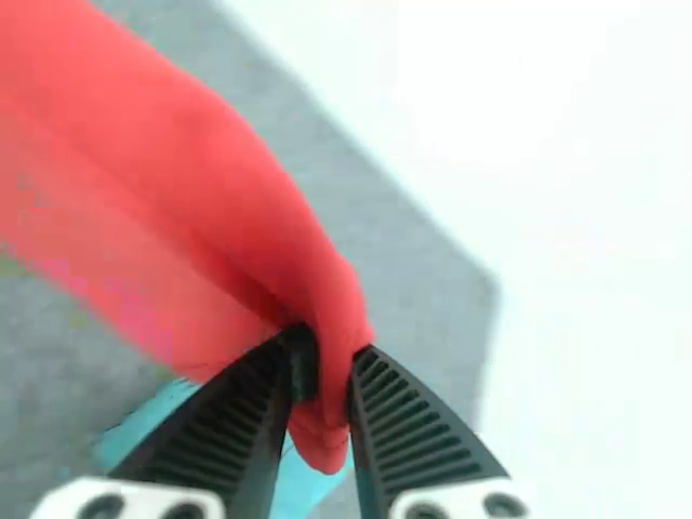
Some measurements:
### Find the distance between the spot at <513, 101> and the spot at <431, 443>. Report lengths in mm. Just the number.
496

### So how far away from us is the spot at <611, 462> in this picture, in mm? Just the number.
577

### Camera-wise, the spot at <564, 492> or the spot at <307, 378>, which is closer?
spot at <307, 378>

